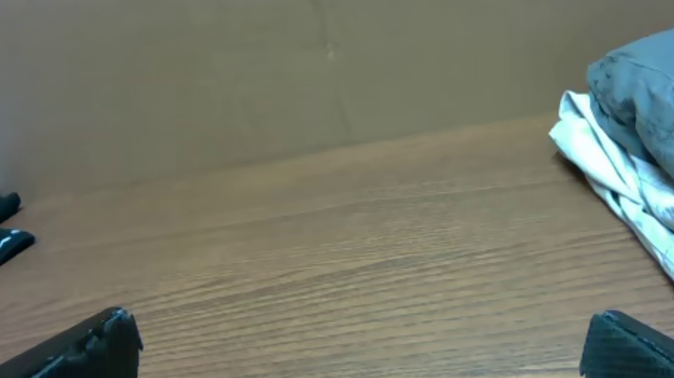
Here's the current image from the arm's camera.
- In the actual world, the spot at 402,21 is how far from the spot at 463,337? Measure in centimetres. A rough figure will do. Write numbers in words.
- Thirty-seven centimetres.
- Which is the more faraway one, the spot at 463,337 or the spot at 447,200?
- The spot at 447,200.
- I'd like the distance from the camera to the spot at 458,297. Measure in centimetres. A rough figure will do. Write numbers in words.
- Thirty-six centimetres.
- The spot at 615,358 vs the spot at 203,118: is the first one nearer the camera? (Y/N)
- Y.
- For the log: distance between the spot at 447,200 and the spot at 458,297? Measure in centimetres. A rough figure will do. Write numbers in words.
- Fourteen centimetres.
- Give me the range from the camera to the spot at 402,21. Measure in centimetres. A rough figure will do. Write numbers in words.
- Fifty-five centimetres.
